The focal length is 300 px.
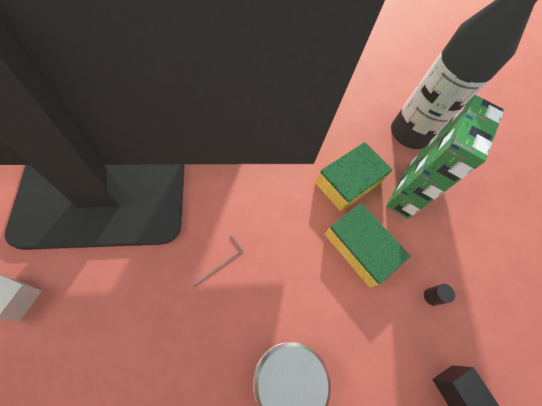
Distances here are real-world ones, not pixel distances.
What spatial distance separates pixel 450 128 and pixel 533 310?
29.2 cm

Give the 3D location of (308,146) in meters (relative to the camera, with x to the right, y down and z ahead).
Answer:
(0.046, -0.069, 0.371)

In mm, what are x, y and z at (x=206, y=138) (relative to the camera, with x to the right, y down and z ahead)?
(-72, -73, 342)

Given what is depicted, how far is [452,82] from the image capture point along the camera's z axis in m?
0.41

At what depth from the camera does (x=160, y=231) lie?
41.3 centimetres

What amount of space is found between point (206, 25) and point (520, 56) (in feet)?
2.62

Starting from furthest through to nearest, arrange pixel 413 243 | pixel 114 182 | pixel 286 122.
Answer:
pixel 413 243, pixel 114 182, pixel 286 122

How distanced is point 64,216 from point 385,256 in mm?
434

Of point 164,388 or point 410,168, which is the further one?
point 410,168

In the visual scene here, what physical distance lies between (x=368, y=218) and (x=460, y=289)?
16.7cm

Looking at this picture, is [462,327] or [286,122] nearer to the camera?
[286,122]

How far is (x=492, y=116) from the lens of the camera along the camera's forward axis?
0.36 m

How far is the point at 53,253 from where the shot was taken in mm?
395

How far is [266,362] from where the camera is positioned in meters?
0.34

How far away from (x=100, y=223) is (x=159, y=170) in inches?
4.28

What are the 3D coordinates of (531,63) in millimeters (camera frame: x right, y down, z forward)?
(585, -313, 683)

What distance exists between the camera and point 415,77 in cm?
62.0

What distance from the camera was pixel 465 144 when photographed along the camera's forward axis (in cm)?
33.4

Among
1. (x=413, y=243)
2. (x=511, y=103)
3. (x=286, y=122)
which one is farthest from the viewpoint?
(x=511, y=103)

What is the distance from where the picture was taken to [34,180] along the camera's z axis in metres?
0.42

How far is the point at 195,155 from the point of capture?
37.0cm

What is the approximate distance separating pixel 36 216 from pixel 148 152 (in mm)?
190

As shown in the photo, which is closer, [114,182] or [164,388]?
[164,388]
